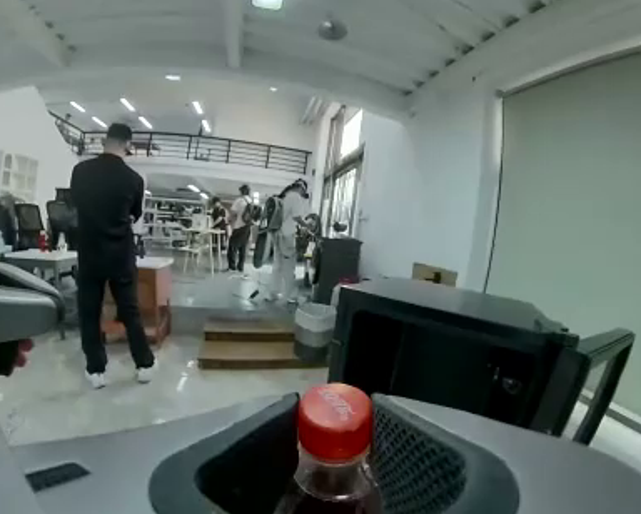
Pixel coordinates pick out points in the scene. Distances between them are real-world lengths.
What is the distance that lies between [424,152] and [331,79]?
3.983ft

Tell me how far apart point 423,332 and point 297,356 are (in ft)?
5.291

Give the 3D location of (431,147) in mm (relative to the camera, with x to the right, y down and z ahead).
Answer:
(1066, -1082, 2238)

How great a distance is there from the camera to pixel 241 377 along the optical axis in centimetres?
178.4

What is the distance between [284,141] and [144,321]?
4779mm

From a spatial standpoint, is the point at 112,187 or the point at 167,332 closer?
the point at 112,187

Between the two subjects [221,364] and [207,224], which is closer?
[221,364]

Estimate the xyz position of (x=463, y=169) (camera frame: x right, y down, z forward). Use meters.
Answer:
(1.151, -0.732, 1.833)

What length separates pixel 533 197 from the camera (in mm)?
1418

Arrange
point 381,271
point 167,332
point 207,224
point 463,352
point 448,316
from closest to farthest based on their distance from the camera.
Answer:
point 448,316
point 463,352
point 167,332
point 381,271
point 207,224

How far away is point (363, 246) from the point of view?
3.540 m

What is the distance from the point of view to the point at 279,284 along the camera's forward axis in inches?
116.30

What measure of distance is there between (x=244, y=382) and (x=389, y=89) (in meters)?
3.185

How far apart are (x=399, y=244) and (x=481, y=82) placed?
1.728 metres

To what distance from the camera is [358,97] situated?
7.919 ft

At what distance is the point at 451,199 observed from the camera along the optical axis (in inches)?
76.76

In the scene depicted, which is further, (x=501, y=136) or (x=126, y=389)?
(x=501, y=136)

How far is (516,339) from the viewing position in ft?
0.948

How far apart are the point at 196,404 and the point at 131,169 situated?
1.552m

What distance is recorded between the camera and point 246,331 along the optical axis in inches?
88.52

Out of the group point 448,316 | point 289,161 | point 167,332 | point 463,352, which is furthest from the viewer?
point 289,161

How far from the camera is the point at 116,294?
4.673 ft

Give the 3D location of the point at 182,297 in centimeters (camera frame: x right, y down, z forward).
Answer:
(-152.9, 43.6, 260.4)
